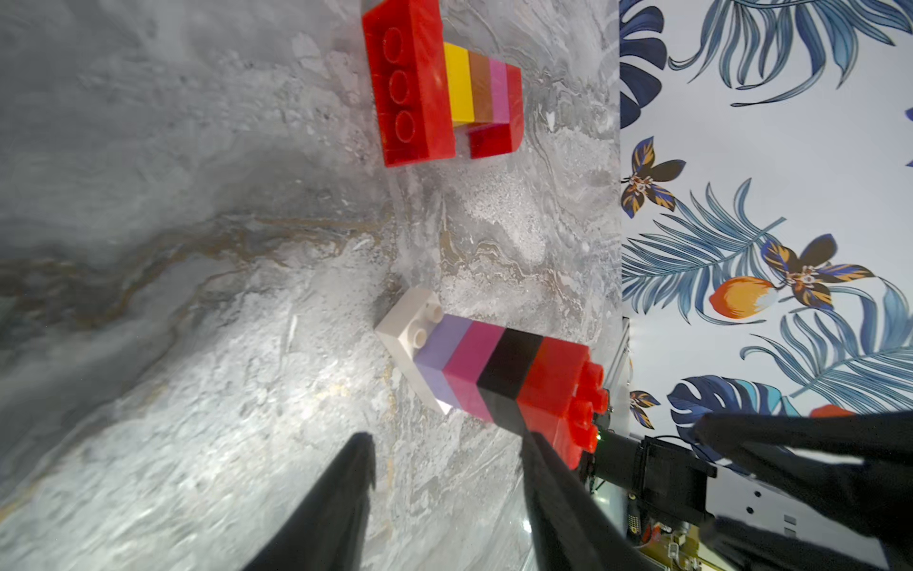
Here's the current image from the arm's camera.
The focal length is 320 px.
**Is 130 mm more than the distance from the fingertips to the lilac brick at (x=445, y=338)? (yes/no)**
yes

